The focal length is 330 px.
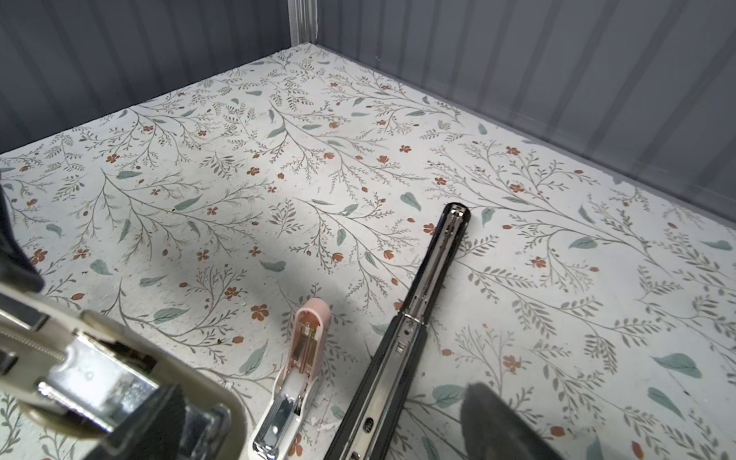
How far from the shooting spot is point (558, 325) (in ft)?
1.060

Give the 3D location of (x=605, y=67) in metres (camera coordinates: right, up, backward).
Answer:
(0.292, 0.192, -0.452)

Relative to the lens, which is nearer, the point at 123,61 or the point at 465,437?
the point at 465,437

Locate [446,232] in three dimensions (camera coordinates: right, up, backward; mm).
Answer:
(74, -2, -343)

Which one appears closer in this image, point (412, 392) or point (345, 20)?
point (412, 392)

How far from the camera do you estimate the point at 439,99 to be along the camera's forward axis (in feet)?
1.887

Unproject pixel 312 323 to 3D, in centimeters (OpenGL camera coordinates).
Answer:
(-4.0, -6.0, -23.1)

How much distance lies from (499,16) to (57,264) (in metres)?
0.632

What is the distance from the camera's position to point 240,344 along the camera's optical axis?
0.282 metres

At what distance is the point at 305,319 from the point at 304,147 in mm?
293

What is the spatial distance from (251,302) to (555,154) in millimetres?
437

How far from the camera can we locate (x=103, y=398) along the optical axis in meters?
0.092

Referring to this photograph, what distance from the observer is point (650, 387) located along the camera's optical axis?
29.6 centimetres

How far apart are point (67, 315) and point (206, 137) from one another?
0.436 m

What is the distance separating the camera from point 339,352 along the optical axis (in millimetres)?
286

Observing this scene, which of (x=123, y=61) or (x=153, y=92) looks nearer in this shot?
(x=123, y=61)

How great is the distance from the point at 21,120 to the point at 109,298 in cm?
39.6

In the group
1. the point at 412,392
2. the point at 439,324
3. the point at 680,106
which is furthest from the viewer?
the point at 680,106

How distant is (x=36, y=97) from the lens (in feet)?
1.459

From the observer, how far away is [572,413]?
10.92 inches

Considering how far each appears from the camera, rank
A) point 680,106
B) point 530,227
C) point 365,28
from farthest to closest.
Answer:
point 365,28
point 680,106
point 530,227

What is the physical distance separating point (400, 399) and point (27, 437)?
0.900 feet

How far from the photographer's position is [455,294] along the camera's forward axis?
333mm
